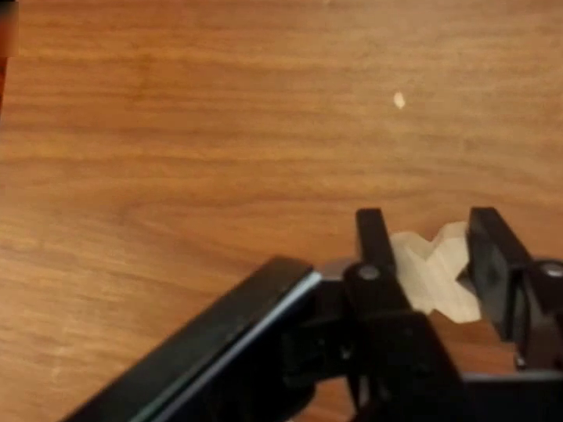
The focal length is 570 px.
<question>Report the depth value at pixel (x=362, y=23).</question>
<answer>8.5 in</answer>
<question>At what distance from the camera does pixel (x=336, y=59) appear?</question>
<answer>8.6 in</answer>
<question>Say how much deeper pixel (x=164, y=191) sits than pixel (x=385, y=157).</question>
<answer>1.5 in</answer>
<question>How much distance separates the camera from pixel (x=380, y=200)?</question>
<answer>8.2 in</answer>
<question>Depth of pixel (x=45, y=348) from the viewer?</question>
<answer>10.6 in</answer>
